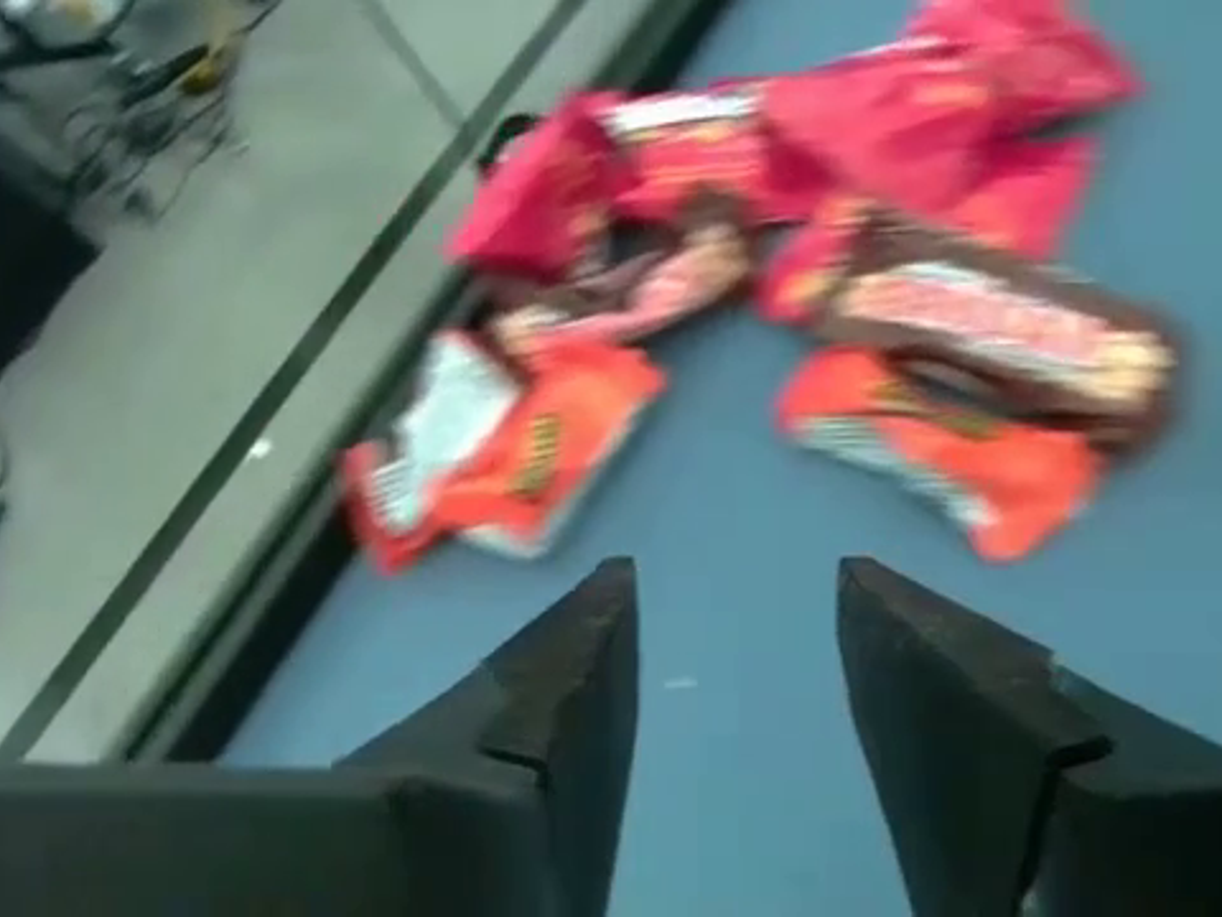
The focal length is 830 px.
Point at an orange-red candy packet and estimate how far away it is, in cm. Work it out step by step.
Position in the image: (1009, 472)
Edges: (783, 397), (1074, 512)
Size in pixels = √((1074 - 783)² + (512 - 397)²) = 313 px
True size ≈ 7.6 cm
Depth = focal length · true size / size in pixels = 830 · 7.6 / 313 = 20.2 cm
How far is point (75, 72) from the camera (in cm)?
232.5
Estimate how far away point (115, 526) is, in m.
1.520
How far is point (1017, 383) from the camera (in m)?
0.201
